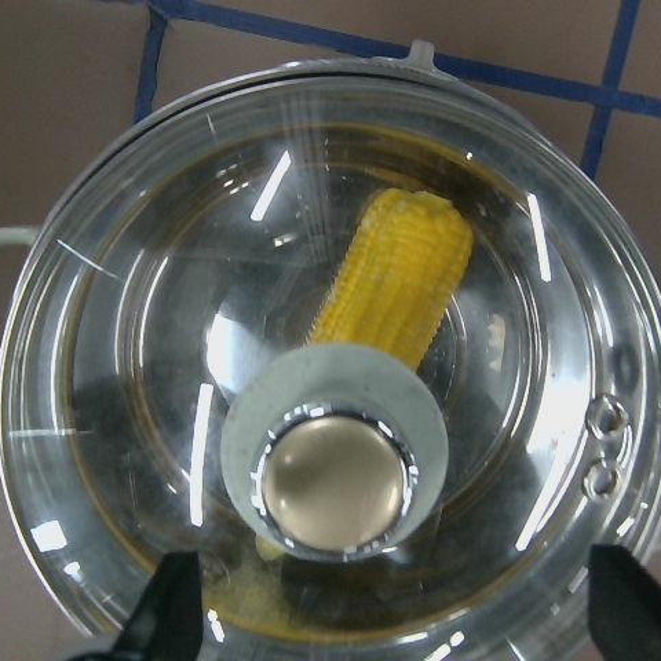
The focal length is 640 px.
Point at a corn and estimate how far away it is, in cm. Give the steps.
Pixel: (405, 260)
Opposite edges: (345, 256), (447, 302)
Apparent size = √((447 − 345)² + (302 − 256)²) = 112 px
True size ≈ 4.8 cm
Distance = focal length × true size ÷ apparent size = 640 × 4.8 ÷ 112 = 27.4 cm
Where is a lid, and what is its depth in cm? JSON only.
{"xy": [182, 267], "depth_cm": 30.7}
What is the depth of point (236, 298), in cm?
32.5
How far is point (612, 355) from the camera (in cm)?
23.9
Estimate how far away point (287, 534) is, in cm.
17.6
